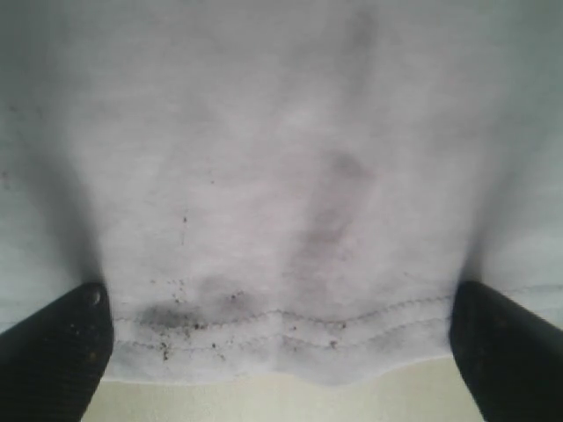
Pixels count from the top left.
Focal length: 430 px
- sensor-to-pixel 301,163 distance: 0.111 m.
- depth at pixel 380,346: 0.126 m.
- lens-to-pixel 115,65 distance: 0.104 m.
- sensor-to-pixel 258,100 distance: 0.107 m.
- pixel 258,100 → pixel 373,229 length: 0.046 m.
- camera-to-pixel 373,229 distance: 0.117 m.
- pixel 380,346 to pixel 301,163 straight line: 0.059 m.
